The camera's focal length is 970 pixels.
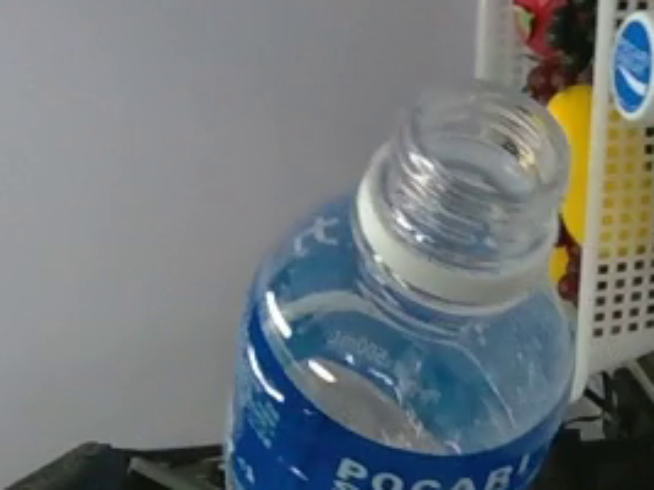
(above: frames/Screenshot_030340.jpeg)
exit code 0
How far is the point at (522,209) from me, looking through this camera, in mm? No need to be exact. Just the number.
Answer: 142
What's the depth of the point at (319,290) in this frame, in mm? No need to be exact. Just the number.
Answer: 162
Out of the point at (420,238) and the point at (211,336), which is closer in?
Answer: point at (420,238)
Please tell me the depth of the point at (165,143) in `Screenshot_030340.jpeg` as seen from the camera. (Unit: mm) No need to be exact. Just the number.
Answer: 820
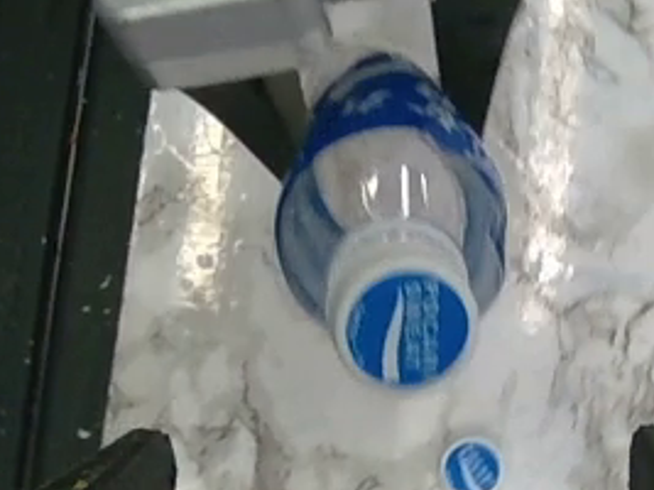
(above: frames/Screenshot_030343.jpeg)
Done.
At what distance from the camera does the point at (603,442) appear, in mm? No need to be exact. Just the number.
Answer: 426
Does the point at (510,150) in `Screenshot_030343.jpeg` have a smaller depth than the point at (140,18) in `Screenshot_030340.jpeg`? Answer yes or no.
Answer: Yes.
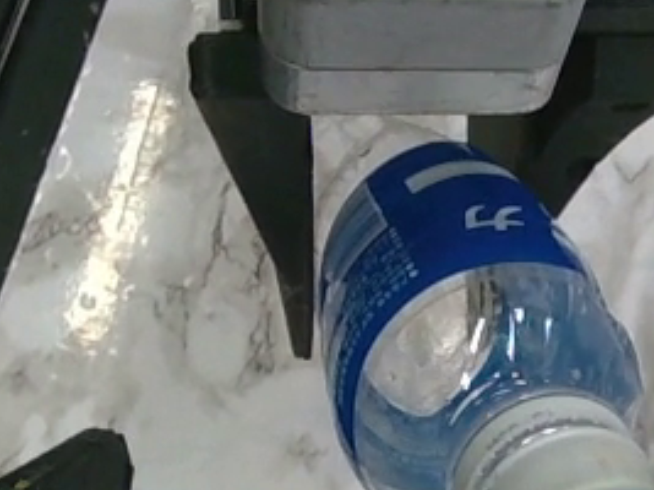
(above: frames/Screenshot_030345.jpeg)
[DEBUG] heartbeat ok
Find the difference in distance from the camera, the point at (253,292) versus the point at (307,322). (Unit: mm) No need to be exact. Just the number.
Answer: 163
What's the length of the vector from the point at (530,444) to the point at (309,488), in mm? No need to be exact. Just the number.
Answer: 279
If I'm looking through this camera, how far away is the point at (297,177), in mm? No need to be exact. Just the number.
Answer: 215
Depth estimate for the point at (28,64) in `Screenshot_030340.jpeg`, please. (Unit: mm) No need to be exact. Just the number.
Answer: 780
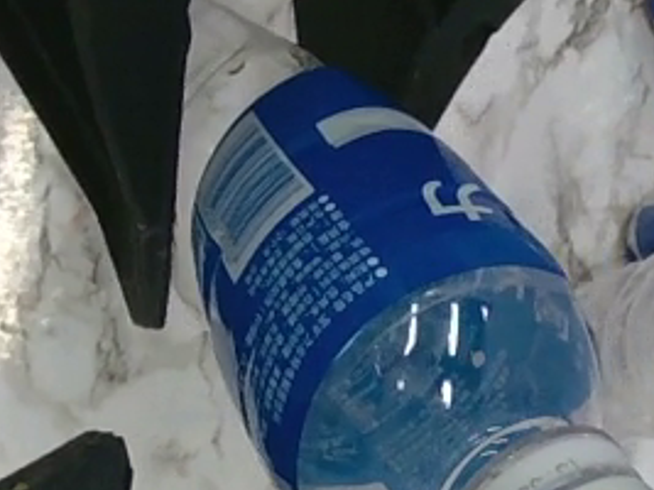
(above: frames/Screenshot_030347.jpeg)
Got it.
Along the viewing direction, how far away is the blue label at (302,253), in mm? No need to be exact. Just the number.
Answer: 159
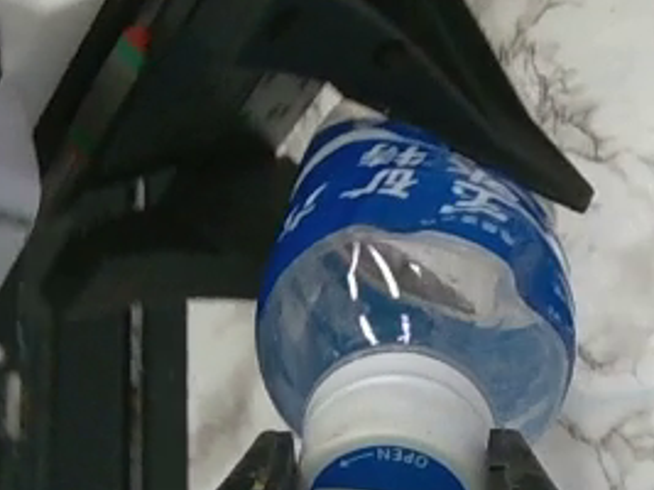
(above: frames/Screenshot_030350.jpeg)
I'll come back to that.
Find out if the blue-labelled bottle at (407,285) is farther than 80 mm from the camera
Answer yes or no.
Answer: Yes.
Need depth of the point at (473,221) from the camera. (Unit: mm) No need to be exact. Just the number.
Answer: 181
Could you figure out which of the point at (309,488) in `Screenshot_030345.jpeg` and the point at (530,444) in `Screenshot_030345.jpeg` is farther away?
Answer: point at (309,488) in `Screenshot_030345.jpeg`
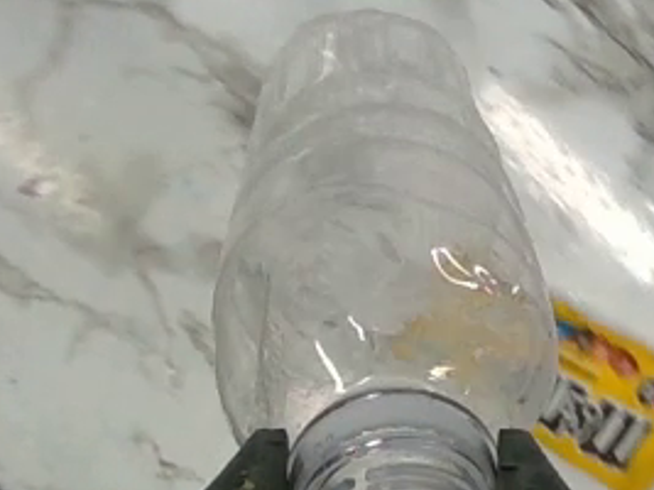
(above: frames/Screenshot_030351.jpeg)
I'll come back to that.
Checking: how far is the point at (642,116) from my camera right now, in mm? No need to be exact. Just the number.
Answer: 390
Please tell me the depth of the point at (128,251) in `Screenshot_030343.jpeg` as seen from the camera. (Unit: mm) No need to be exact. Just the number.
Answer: 466
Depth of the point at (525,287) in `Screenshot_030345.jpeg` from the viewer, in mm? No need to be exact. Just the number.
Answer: 169
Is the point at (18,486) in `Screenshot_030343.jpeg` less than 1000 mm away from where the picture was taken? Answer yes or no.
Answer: Yes.
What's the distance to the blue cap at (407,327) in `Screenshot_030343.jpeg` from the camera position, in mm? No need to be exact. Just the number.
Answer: 189
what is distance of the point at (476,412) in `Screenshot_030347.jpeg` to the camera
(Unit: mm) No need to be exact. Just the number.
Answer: 143
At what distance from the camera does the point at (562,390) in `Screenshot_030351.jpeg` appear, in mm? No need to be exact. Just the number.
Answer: 384
